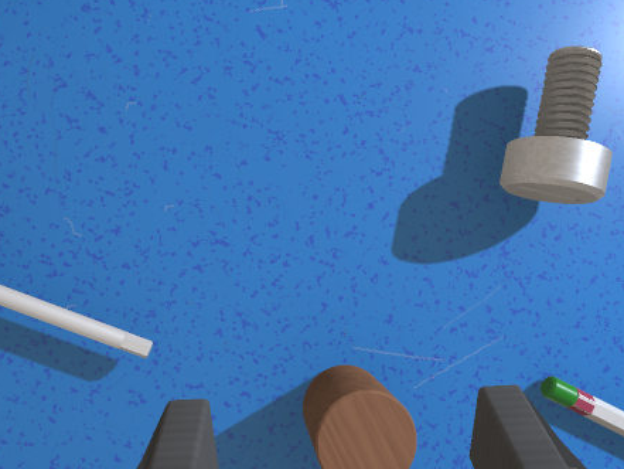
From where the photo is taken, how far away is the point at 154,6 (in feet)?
0.694

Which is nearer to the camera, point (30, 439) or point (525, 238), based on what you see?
point (30, 439)

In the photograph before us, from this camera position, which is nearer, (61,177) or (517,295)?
(61,177)

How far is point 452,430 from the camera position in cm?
22.0

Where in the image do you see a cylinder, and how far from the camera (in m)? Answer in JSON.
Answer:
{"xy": [358, 430], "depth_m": 0.174}

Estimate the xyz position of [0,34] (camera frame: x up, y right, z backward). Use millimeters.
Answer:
(79, -123, -204)

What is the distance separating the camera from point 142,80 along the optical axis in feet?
0.688

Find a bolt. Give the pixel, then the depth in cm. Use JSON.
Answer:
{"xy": [559, 155], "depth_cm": 19.2}

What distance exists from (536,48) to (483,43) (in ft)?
0.080

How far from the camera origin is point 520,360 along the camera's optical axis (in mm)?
225

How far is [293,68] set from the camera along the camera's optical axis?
0.218m

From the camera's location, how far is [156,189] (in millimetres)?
209

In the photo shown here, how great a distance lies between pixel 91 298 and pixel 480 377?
16.4 cm

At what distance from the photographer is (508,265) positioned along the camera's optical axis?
0.226 metres

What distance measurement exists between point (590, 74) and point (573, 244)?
0.071 metres

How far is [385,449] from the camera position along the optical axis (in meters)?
0.175

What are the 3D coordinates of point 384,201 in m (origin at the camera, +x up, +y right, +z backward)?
(0.014, 0.030, -0.220)

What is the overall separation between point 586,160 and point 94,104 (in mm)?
188
